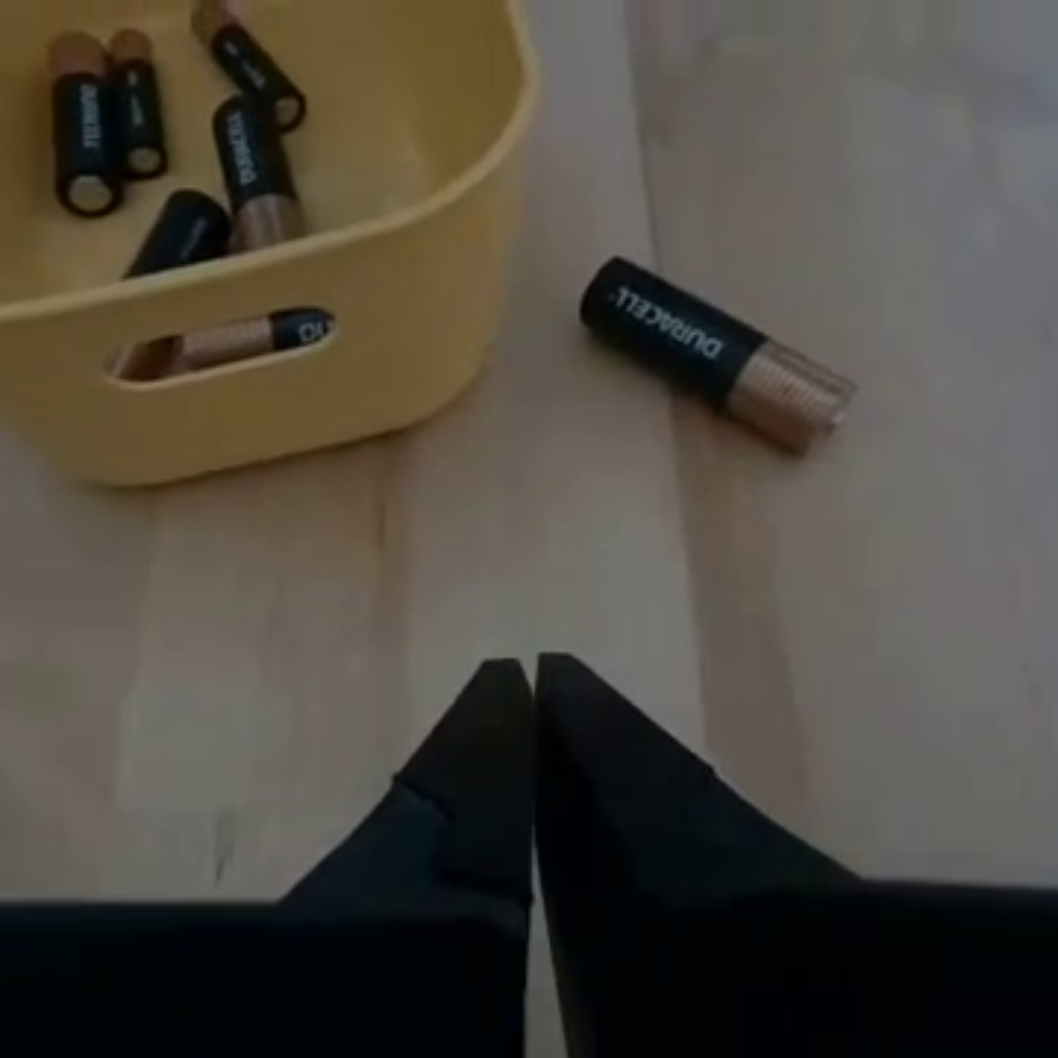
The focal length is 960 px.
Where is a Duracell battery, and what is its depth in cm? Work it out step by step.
Pixel: (659, 324)
Endpoints: (591, 289), (835, 424)
Size in the image = sqrt((835 - 591)^2 + (424 - 289)^2) = 279 px
Actual size ≈ 4.8 cm
Depth = focal length * actual size / size in the image = 960 * 4.8 / 279 = 16.5 cm
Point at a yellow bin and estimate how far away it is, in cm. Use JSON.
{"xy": [13, 310], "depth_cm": 12.8}
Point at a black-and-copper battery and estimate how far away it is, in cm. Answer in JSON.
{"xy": [92, 192], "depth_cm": 20.0}
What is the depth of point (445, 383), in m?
0.164
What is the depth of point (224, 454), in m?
0.168
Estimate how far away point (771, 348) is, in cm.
16.3
